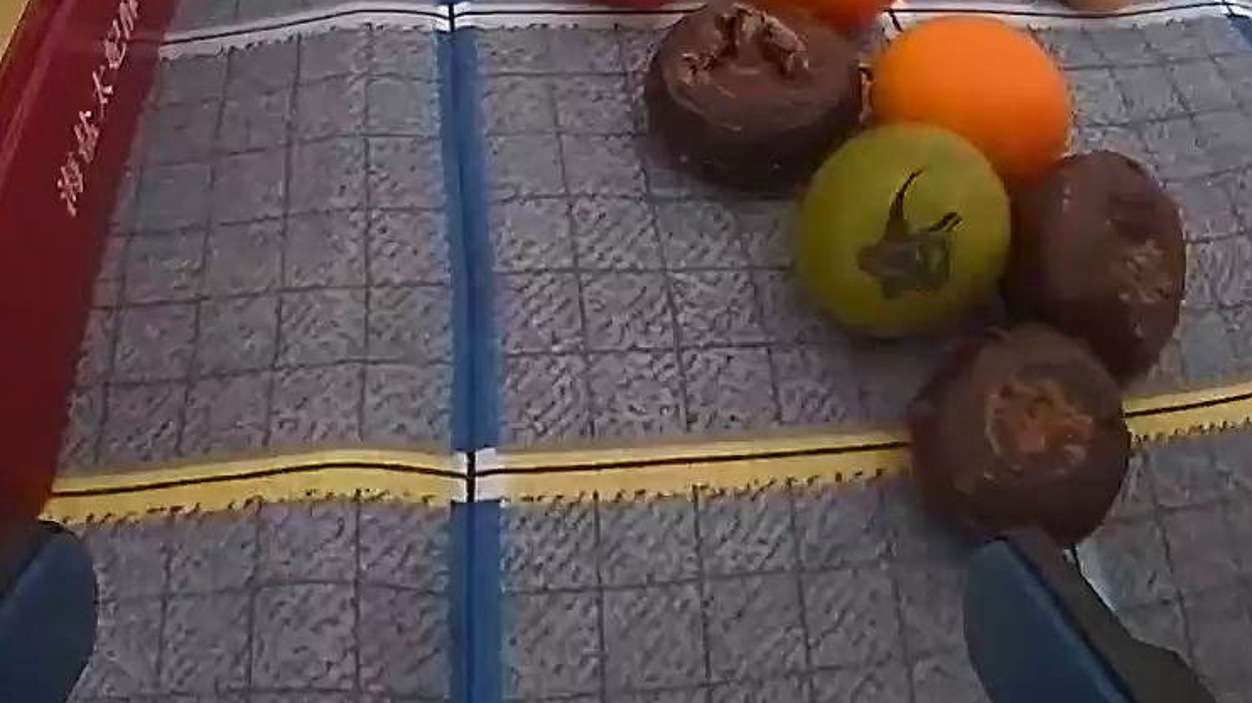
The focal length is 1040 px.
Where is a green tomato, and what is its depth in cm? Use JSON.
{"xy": [905, 223], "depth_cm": 15.8}
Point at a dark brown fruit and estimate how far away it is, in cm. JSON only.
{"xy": [1100, 253], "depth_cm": 15.9}
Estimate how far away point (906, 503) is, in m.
0.162
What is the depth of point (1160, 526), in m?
0.157
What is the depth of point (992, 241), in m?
0.160
